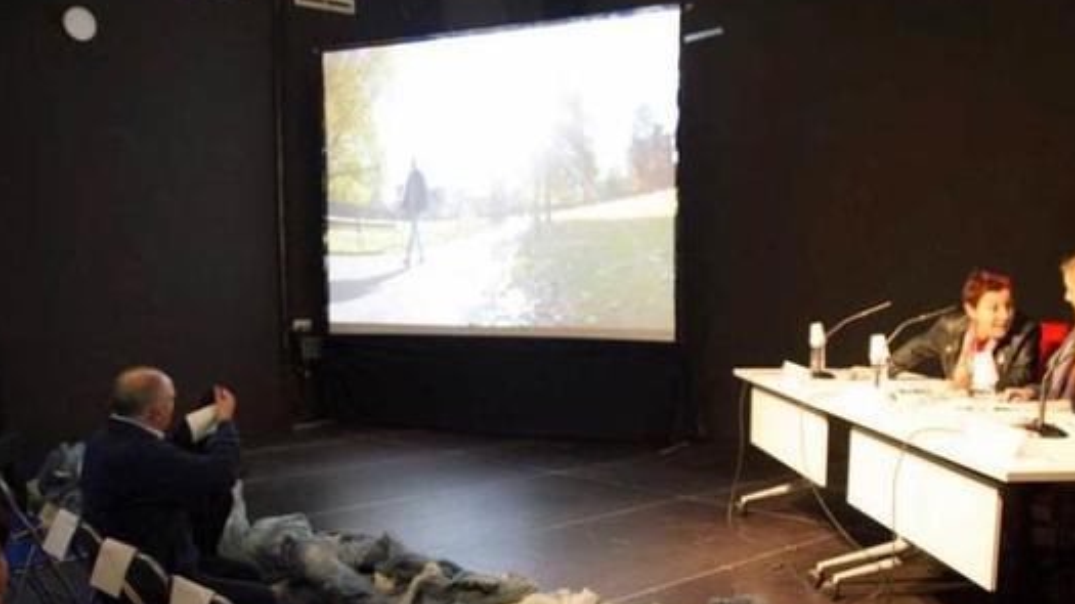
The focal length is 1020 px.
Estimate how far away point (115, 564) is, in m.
2.547
